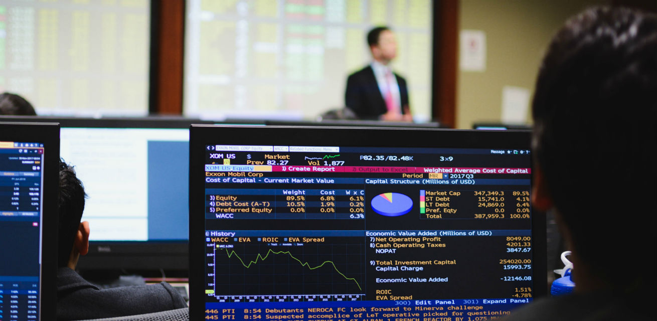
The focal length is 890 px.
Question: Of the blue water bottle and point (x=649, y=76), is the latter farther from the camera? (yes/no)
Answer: no

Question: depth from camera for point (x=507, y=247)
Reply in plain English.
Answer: I'd estimate 5.9 feet.

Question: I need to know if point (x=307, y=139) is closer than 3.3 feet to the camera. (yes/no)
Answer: no

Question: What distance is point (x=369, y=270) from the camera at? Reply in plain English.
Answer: About 5.8 feet from the camera.

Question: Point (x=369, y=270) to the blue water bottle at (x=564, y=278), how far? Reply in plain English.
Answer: My estimate is 1.6 feet.

